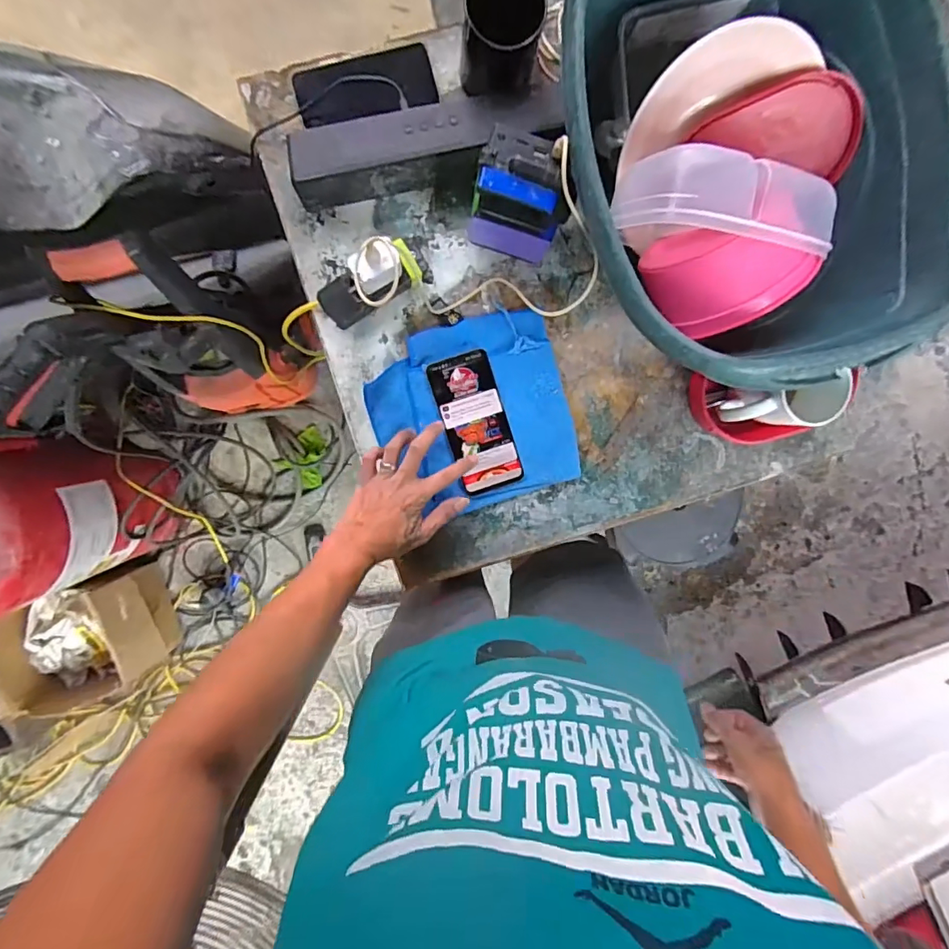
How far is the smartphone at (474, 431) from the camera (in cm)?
59.1
